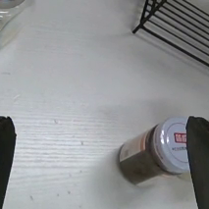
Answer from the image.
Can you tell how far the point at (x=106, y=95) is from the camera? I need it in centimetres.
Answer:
The distance from the camera to the point at (x=106, y=95) is 51.2 centimetres.
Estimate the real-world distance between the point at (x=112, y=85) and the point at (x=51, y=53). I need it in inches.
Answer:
As the crow flies, the point at (x=112, y=85) to the point at (x=51, y=53) is 3.6 inches.
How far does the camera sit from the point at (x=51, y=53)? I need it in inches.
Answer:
Along the camera's viewing axis, the point at (x=51, y=53) is 19.6 inches out.
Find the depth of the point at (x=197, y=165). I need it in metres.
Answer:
The point at (x=197, y=165) has a depth from the camera of 0.129 metres.
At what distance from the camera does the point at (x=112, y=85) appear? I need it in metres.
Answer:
The camera sees the point at (x=112, y=85) at a depth of 0.523 metres.
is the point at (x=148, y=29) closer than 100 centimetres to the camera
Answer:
Yes
